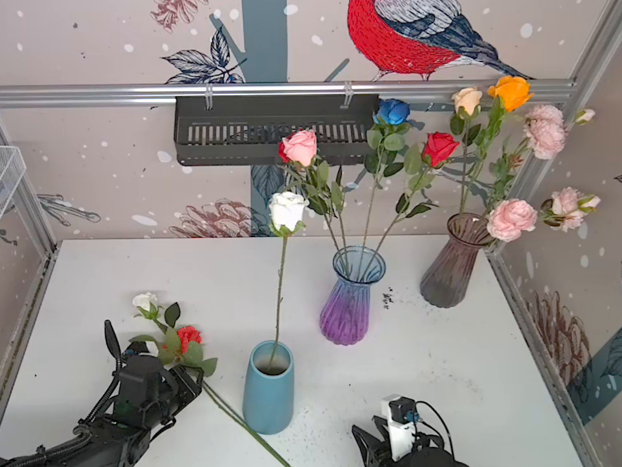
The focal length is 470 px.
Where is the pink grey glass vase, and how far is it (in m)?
(445, 281), 1.072 m
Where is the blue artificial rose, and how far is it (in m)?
(388, 135), 0.854 m
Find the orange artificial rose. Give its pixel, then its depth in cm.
(513, 92), 88.5 cm
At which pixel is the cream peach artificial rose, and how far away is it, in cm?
(468, 100), 90.1 cm
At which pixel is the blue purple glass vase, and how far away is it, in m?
(346, 311), 1.098 m
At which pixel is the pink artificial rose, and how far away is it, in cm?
(326, 198), 86.7 cm
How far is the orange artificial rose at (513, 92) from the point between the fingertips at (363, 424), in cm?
67.7
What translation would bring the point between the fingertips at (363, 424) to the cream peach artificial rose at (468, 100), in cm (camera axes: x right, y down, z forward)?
22.3, -59.4, 9.0
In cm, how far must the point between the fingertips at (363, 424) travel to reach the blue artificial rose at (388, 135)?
51.7
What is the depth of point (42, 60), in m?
0.933
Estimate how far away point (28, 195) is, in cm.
116.0
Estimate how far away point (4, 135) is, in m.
1.043
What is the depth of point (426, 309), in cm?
110.6
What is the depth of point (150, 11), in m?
0.878
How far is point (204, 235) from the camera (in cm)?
128.1
